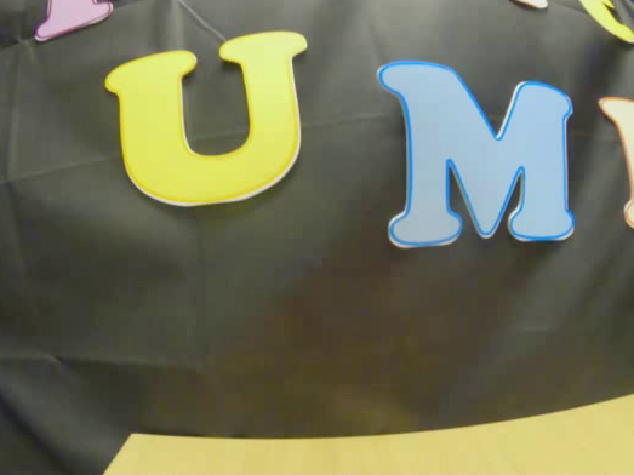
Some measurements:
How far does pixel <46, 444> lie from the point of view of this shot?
540 mm
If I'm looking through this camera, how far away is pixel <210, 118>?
600 mm
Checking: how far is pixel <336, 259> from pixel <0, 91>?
798 mm
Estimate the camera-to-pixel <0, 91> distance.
571 mm
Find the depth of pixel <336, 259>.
610 mm
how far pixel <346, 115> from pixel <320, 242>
241 mm
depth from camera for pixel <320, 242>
609 mm
